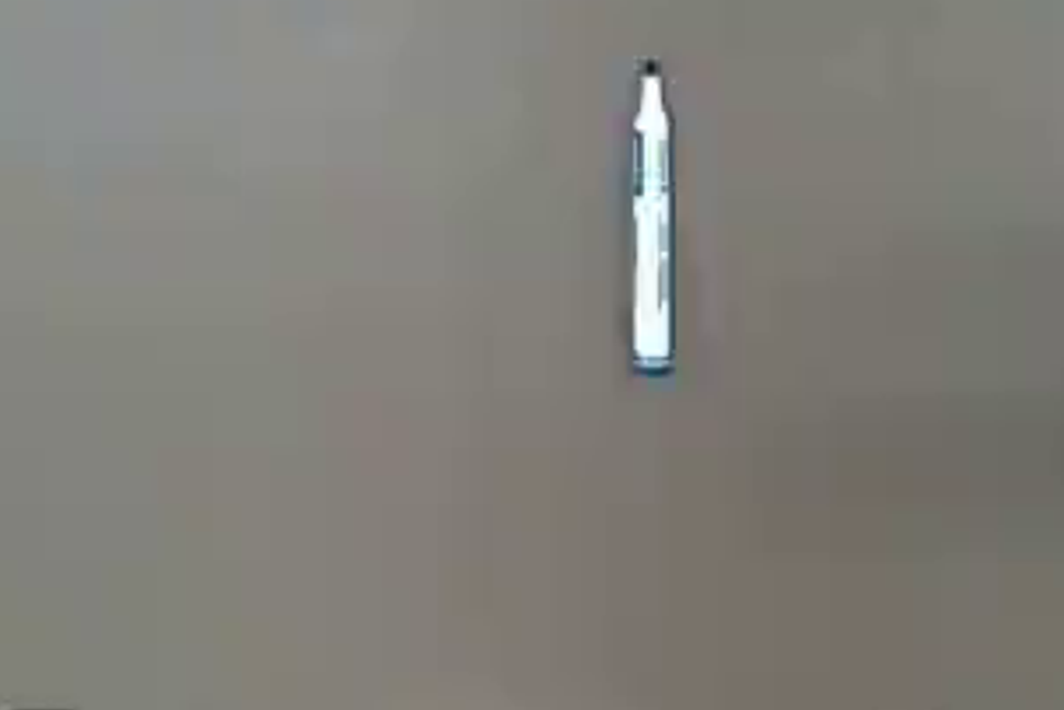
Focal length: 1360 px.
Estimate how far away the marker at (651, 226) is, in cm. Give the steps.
Actual size ≈ 13.7 cm
Edge pixels: (651, 61), (651, 372)
Size in the image = 372 - 61 = 311 px
Depth = focal length * actual size / size in the image = 1360 * 13.7 / 311 = 59.9 cm
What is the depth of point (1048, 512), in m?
0.608
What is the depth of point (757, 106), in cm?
59.4
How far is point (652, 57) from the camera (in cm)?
59.4
